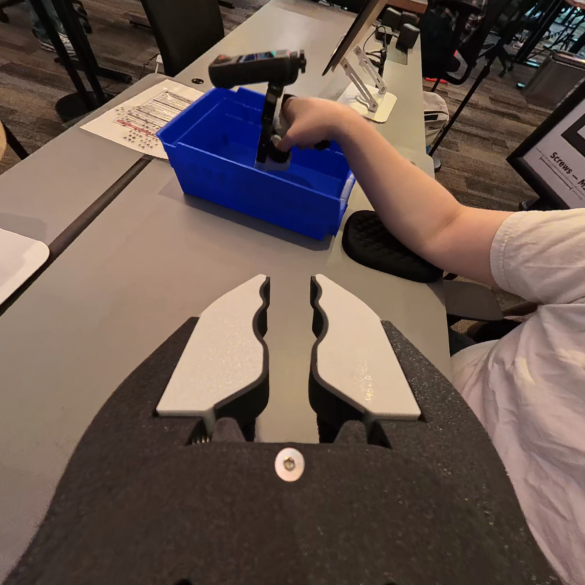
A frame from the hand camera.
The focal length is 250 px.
(1) Does the camera see the spot at pixel (165,10) from a shorter distance than the blue bin seen at (253,189)? (yes/no)
Solution: no
(2) If I drew a straight line from the white stand seen at (362,86) to the printed sheet seen at (145,117), how long would it be?
Solution: ~23.3 in
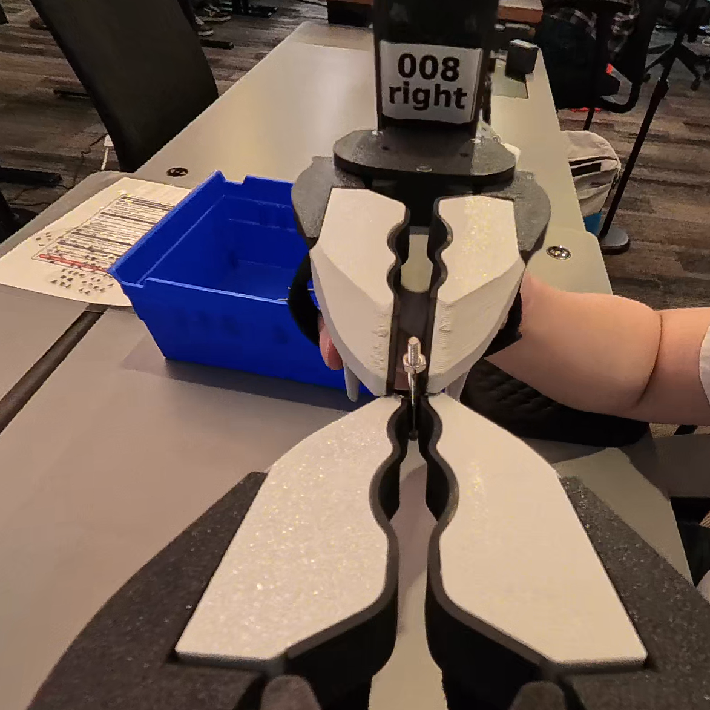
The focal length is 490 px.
(3) Does the camera see the printed sheet seen at (90,243) from a shorter distance than the small silver screw seen at (414,361)? (yes/no)
Solution: no
(4) If I drew a straight line from the grey table seen at (90,476) to the small silver screw seen at (414,361), how long would it be?
Solution: ~15.2 in
